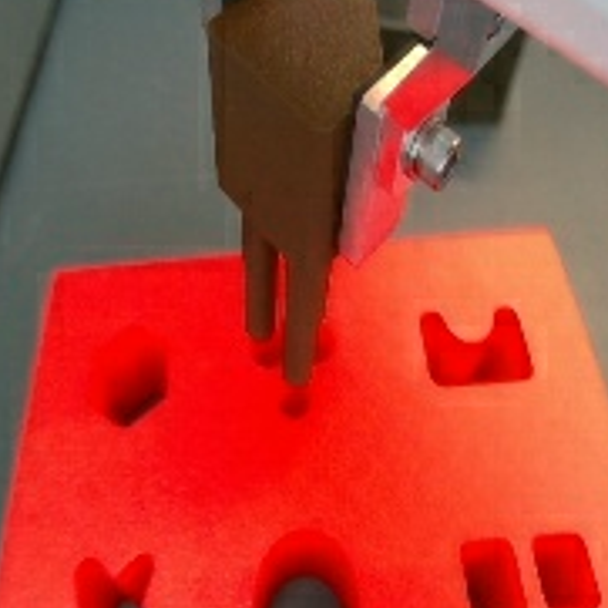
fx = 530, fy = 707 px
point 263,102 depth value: 11.6 centimeters
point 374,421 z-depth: 20.6 centimeters
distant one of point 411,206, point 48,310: point 411,206
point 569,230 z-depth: 31.3 centimeters
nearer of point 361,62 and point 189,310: point 361,62
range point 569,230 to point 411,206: 9.0 centimeters
